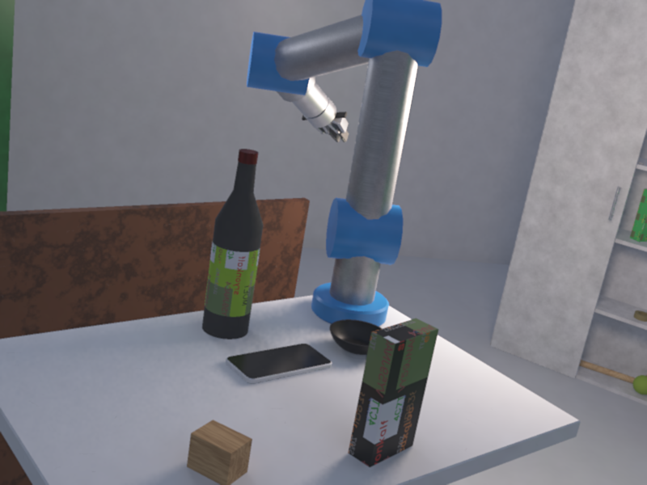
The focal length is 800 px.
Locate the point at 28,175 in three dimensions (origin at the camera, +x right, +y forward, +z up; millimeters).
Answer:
(-1316, 3593, 301)

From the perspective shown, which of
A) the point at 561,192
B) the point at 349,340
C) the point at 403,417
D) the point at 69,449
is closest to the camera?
the point at 69,449

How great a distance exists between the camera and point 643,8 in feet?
8.757

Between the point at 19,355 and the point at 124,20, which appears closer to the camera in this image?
the point at 19,355

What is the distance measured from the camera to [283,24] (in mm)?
3596

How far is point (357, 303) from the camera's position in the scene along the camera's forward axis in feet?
4.659

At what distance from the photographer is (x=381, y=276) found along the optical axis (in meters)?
3.767

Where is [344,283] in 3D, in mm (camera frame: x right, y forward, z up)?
(36, 1414, -72)

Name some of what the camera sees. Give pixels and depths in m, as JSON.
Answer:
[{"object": "phone", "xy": [277, 363], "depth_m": 1.222}, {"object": "bowl", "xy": [353, 335], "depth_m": 1.364}]

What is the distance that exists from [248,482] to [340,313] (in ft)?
1.622

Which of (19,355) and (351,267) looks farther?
(351,267)

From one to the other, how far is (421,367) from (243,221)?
0.379m

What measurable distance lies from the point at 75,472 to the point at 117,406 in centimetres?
15.1

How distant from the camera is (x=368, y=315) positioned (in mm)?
1402

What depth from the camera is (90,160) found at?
3.626m

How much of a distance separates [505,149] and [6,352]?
324.4 centimetres

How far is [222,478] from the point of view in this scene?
92.7 centimetres

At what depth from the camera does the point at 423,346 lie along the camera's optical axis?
1.007 m
